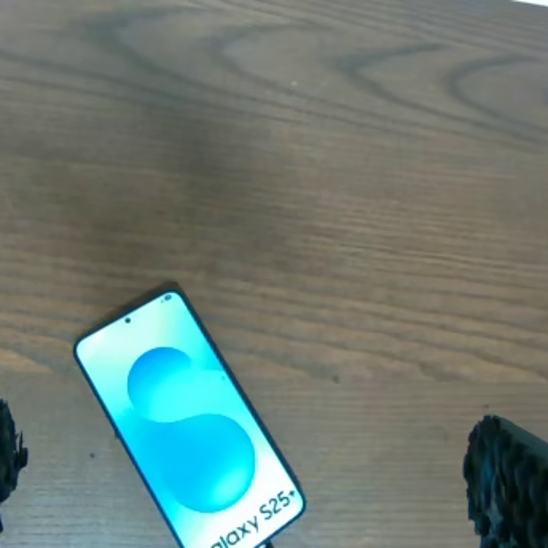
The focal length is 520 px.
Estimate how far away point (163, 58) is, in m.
0.397
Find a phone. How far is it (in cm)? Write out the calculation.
Pixel: (209, 461)
Opposite edges: (133, 461), (245, 395)
Apparent span = √((245 − 133)² + (461 − 395)²) = 130 px
True span ≈ 7.5 cm
Distance from the camera = focal length × true span / apparent span = 520 × 7.5 / 130 = 30.0 cm
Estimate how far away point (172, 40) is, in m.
0.403
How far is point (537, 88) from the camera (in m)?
0.460
